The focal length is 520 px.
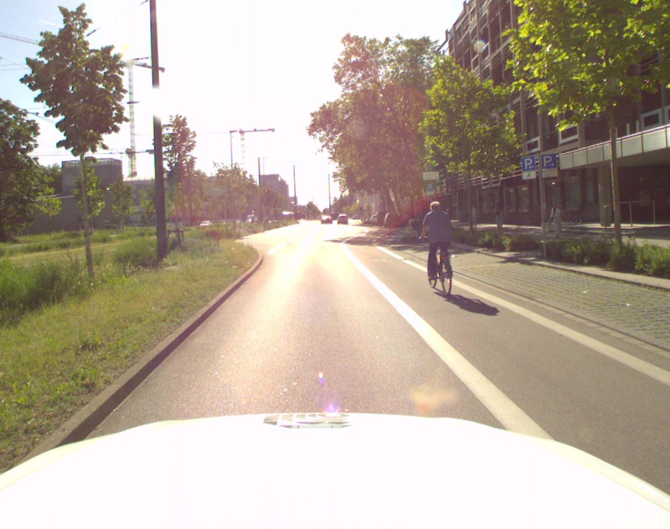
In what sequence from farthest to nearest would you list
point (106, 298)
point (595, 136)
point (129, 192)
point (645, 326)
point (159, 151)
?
1. point (129, 192)
2. point (595, 136)
3. point (159, 151)
4. point (106, 298)
5. point (645, 326)

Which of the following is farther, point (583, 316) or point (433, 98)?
point (433, 98)

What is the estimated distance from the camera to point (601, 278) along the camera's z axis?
441 inches

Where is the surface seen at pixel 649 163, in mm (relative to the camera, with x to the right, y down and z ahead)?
(13730, -4483, 23790)

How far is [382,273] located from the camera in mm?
14240

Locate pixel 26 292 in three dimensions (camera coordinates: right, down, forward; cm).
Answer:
(-528, 47, 867)

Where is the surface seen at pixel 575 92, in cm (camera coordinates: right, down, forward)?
(518, -372, 1148)

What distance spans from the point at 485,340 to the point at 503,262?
9625 mm

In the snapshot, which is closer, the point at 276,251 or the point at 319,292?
the point at 319,292

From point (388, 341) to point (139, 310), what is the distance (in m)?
3.96

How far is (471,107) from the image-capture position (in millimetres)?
22255

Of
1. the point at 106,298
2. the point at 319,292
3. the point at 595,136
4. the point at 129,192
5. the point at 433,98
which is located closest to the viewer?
the point at 106,298

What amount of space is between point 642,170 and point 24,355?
28.2 meters

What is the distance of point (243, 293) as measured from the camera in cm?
1082

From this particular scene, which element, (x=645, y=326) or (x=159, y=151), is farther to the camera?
(x=159, y=151)

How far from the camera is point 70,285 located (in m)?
9.68

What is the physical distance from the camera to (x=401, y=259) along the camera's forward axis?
18.9 meters

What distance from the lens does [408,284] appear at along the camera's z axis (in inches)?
469

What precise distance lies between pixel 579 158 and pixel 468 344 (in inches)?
752

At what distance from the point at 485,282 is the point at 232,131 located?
34.3 m

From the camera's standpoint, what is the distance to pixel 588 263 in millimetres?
13397

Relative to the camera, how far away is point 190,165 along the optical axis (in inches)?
840

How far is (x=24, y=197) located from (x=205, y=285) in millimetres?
59230
